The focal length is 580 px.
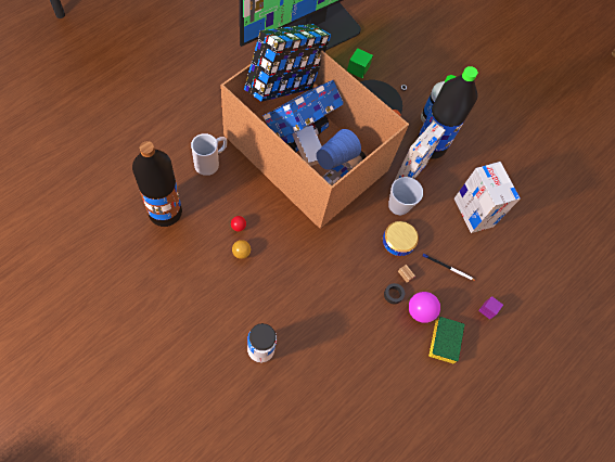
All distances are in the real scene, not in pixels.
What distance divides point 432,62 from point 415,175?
0.41 metres

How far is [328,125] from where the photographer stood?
1.60 meters

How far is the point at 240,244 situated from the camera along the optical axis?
1.42 meters

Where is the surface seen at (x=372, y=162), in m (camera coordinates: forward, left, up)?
(1.411, -0.154, 0.164)

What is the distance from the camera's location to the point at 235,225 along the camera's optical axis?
1.46 m

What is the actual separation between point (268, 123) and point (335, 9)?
1.868 feet

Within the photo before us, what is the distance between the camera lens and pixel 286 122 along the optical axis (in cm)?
142.0

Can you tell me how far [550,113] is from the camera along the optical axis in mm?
1733

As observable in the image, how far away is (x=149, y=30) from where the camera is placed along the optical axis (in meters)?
1.73

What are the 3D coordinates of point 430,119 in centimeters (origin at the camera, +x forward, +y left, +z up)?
(152.2, -31.1, 28.4)

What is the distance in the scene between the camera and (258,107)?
1.63 m

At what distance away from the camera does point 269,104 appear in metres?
1.65

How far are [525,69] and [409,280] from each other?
30.99 inches

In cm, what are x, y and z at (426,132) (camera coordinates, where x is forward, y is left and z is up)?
(145.4, -28.9, 24.0)

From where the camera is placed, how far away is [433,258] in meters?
1.50
